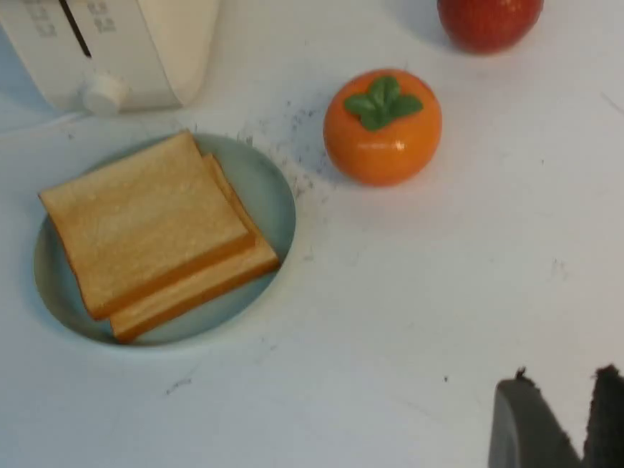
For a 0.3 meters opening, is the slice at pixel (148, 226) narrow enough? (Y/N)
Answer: Y.
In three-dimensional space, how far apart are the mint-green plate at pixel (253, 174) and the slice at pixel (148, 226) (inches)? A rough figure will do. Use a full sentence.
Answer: Going straight from the mint-green plate at pixel (253, 174) to the slice at pixel (148, 226) covers 4 inches.
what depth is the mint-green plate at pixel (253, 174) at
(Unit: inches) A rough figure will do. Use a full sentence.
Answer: The depth of the mint-green plate at pixel (253, 174) is 19 inches.
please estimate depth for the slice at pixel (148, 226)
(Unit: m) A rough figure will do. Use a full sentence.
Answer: From where the picture was taken, the slice at pixel (148, 226) is about 0.44 meters away.
